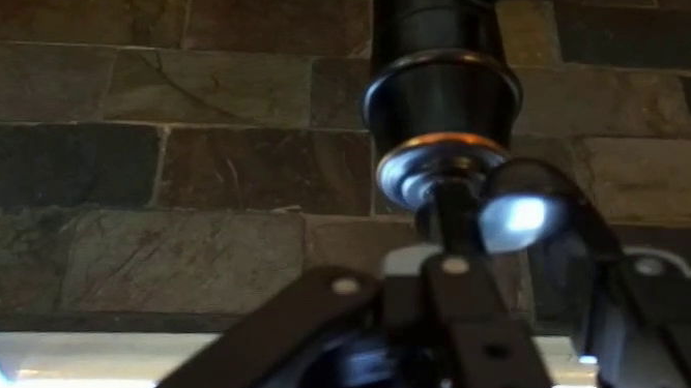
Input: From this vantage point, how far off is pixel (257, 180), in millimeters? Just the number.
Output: 359
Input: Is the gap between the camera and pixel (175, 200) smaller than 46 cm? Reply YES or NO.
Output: YES
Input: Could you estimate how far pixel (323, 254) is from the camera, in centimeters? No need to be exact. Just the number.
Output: 34
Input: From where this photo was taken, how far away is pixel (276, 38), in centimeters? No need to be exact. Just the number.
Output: 40
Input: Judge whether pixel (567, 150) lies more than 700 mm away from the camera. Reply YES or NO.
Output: NO
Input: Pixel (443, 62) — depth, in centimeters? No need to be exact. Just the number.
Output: 25
